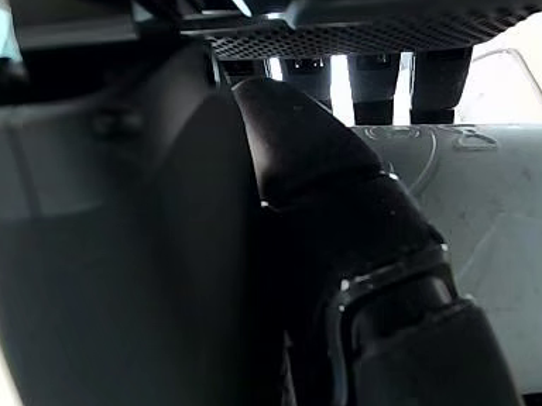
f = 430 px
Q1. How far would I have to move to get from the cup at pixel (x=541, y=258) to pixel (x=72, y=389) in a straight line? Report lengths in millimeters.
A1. Approximately 72 millimeters.

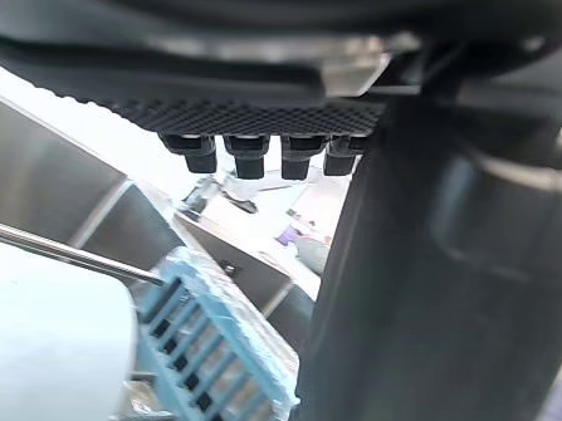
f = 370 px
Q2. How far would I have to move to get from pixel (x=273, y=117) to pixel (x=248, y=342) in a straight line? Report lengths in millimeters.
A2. Approximately 196 millimeters.

